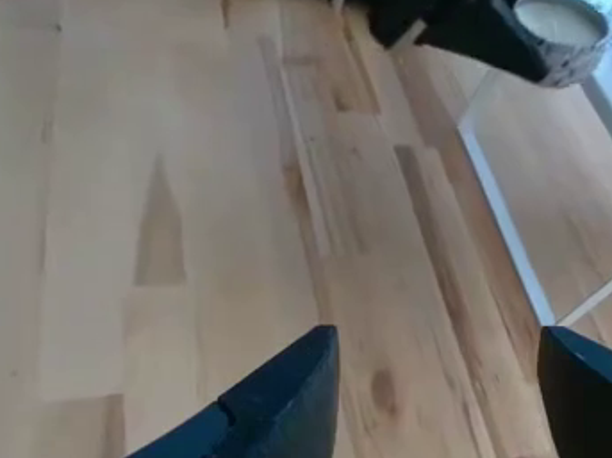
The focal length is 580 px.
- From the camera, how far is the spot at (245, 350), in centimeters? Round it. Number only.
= 37
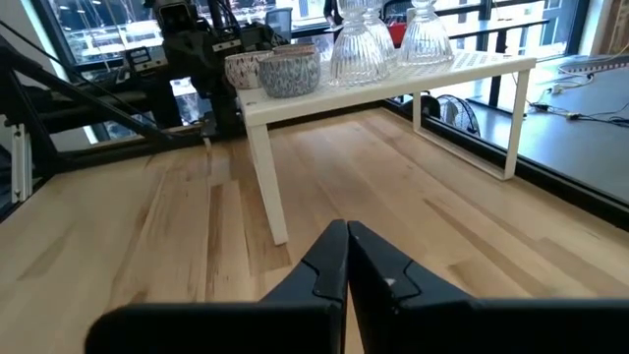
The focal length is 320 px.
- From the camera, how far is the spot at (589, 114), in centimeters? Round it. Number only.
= 270
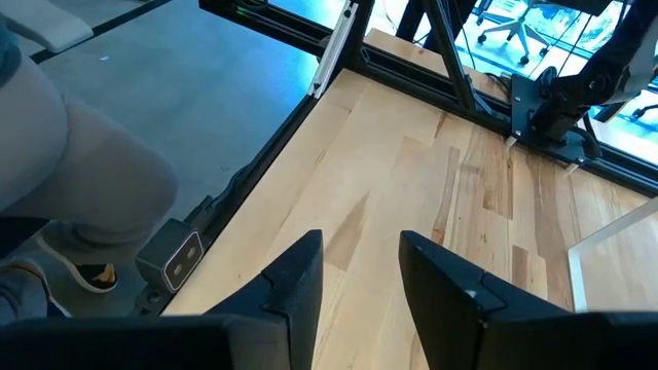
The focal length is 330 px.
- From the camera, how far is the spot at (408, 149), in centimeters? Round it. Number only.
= 49
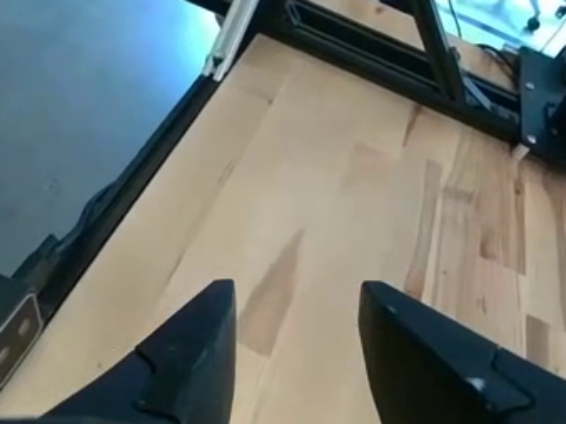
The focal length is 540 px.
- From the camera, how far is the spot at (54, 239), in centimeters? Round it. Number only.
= 32
